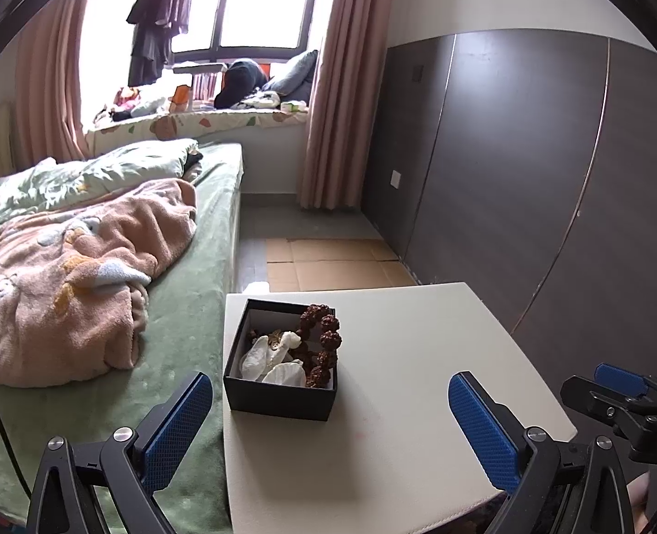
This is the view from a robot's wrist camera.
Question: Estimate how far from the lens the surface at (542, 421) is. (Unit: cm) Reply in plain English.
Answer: The camera is 25.4 centimetres from the surface at (542, 421).

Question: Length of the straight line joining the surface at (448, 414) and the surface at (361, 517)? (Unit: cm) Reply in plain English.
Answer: approx 16.0 centimetres

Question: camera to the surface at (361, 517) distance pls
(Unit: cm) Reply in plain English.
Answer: Its depth is about 17.2 centimetres.

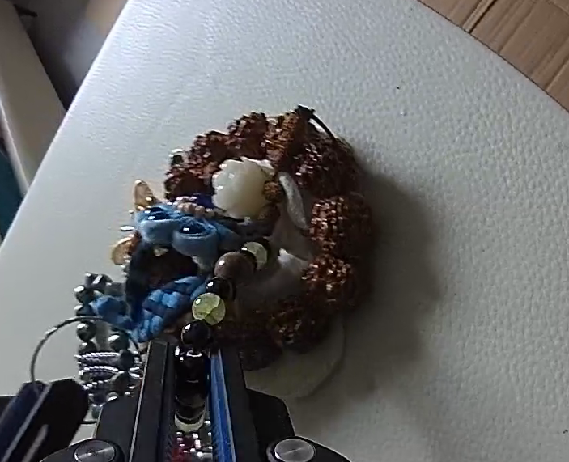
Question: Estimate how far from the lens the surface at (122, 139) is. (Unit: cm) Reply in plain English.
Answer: The camera is 23.4 centimetres from the surface at (122, 139).

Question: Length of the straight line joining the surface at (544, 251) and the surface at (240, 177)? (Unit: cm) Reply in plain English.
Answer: approx 9.1 centimetres

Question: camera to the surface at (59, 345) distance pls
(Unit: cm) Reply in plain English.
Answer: Its depth is about 25.4 centimetres.

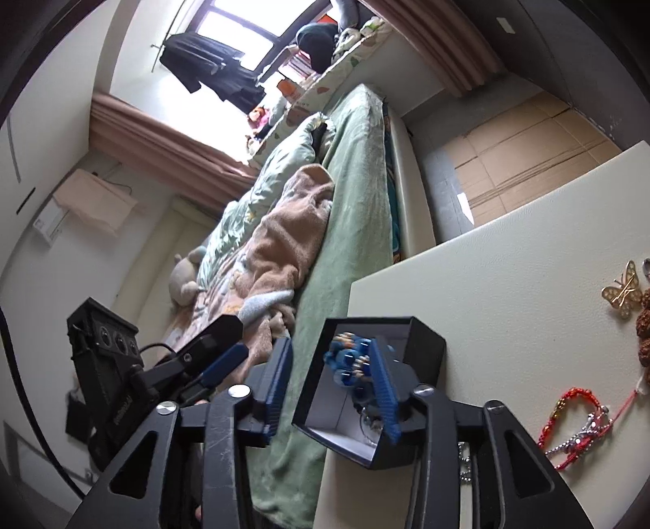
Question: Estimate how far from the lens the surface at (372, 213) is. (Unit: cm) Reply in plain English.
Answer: The camera is 47.7 centimetres from the surface at (372, 213).

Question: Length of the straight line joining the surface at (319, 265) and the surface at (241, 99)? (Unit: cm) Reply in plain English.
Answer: approx 200.1 centimetres

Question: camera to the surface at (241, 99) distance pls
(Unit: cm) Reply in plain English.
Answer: Its depth is about 159.3 centimetres.

